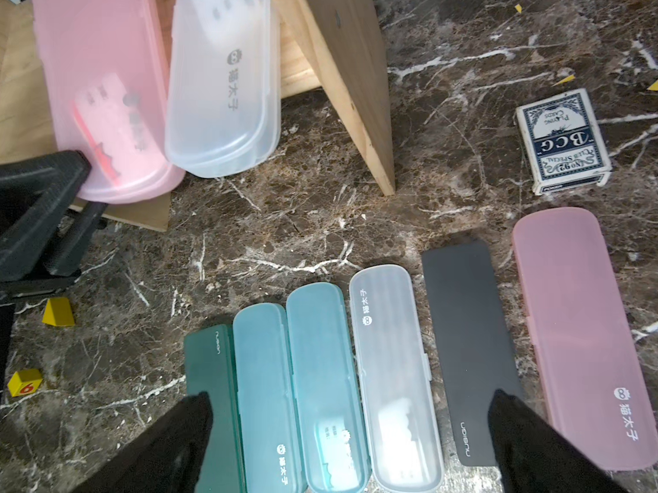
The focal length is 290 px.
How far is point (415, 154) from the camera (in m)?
0.37
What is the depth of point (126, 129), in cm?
19.5
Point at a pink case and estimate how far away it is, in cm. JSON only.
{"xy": [598, 404], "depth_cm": 25.8}
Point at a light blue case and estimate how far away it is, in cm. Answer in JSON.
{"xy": [331, 423], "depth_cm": 33.3}
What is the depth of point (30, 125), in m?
0.28
